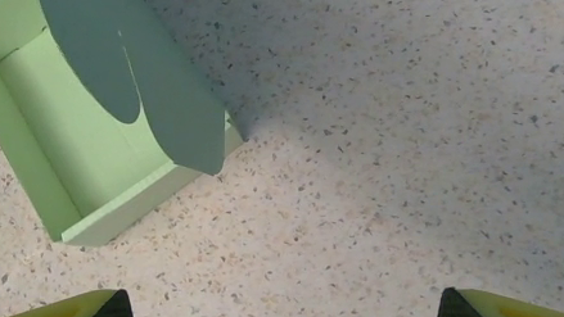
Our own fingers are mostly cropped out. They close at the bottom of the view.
### What is the fingertip distance to the box @ (58,143)? I need it in cm. Round it.
25

